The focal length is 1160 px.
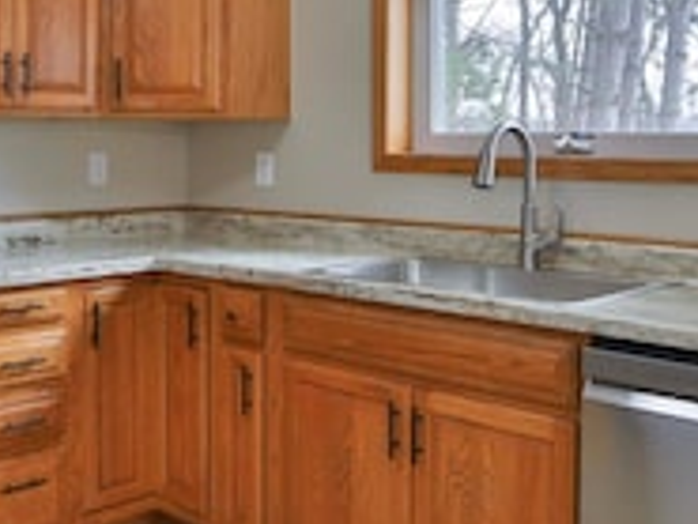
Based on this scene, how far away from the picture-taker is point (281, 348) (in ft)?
10.1

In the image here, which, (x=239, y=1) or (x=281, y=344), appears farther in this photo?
(x=239, y=1)

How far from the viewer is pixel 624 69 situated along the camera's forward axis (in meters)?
3.16

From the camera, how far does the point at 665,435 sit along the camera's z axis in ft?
7.37

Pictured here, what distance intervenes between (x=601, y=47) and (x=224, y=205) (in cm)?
149

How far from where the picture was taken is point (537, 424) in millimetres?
2502

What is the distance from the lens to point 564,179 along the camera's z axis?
10.3 feet

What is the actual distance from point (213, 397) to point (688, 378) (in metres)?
1.49

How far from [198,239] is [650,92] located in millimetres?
1653

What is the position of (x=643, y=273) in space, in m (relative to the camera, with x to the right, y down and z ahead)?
(0.74, 0.03, 2.98)

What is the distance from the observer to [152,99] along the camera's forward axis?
3637mm

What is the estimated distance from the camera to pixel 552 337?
2.45 m

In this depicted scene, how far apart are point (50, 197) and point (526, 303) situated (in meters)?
1.93

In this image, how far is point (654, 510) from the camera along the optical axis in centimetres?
228

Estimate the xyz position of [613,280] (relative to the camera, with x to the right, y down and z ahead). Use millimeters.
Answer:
(662, 50, 2979)

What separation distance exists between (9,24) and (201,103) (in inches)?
25.6

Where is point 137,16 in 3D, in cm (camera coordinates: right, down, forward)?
(-66, -76, 360)

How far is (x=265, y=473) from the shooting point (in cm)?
314

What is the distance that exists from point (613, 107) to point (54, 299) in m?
1.60
